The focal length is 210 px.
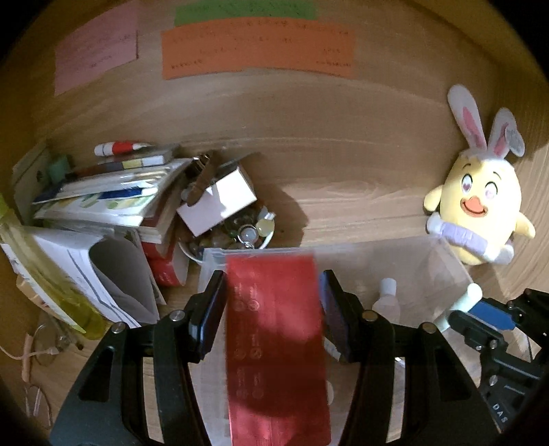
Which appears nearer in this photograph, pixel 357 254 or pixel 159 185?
pixel 159 185

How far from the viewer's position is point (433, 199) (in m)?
0.29

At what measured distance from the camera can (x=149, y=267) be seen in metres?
0.18

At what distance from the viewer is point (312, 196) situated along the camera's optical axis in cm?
28.6

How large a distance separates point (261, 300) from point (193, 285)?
168 mm

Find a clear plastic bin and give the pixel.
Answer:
[446, 261]

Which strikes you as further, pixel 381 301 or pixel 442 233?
pixel 442 233

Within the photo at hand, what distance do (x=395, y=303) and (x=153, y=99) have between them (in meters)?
0.34

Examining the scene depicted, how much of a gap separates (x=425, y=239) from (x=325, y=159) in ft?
0.51

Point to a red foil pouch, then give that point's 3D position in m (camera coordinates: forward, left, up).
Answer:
(276, 343), at (0.086, -0.001, -0.057)

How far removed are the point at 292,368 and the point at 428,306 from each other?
22.4 centimetres

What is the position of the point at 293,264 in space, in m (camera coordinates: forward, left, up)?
(0.098, -0.009, -0.020)

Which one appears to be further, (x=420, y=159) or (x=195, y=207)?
(x=420, y=159)

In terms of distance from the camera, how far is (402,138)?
239mm

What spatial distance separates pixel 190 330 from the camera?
0.232 feet

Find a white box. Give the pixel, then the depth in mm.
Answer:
(220, 202), 189 mm

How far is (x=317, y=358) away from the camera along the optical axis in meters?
0.08

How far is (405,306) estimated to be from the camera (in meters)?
0.20

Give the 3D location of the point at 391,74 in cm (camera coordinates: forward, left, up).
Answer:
(18.0, -14.4, 18.0)

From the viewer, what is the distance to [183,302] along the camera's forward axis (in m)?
0.21
